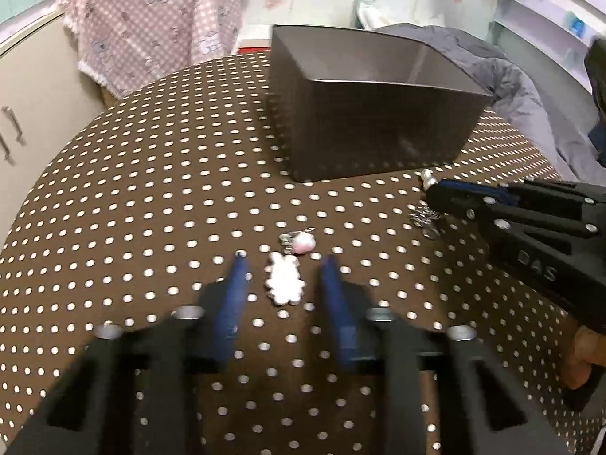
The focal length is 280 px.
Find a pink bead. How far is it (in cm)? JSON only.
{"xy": [305, 242], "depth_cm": 13.2}
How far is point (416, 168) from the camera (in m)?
0.181
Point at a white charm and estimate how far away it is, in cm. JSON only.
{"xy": [285, 286], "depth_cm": 11.8}
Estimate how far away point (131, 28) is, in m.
0.652
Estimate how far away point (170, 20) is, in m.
0.662
